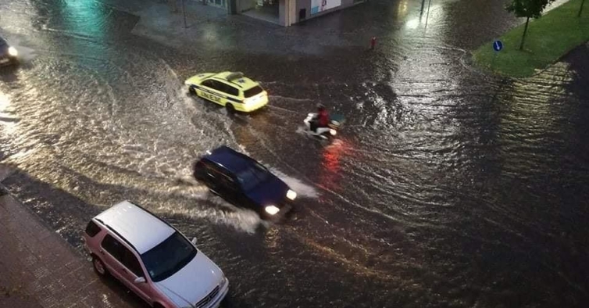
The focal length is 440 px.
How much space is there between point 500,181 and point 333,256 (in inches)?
274

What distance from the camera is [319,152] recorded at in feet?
54.7

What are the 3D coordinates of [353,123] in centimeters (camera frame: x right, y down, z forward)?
(246, -126, 1856)

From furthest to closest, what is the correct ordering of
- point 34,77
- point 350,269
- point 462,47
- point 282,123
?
point 462,47 > point 34,77 > point 282,123 > point 350,269

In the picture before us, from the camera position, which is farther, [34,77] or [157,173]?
[34,77]

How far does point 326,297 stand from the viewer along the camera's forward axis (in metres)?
10.9

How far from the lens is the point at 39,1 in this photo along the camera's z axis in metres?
34.6

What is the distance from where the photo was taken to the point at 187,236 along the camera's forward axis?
12656 mm

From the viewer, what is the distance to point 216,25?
29.4m

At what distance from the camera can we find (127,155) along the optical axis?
16.2m

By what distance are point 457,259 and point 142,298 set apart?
818 centimetres

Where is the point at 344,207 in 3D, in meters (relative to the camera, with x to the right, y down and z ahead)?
(1.56, 1.68, 13.97)

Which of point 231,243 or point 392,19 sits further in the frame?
point 392,19

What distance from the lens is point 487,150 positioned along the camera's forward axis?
16922 millimetres

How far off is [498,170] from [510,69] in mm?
10362

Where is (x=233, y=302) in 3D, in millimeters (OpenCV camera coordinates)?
(-1474, 3576, 10688)

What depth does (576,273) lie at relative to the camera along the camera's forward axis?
38.5 ft

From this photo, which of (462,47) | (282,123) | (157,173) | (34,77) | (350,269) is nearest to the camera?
(350,269)

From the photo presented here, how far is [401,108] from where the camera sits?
19844mm

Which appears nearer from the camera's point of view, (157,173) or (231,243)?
(231,243)

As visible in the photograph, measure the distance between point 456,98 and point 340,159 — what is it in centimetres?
789

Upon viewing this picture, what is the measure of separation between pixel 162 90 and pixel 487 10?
25.9 meters

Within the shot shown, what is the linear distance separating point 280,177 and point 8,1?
3176 cm
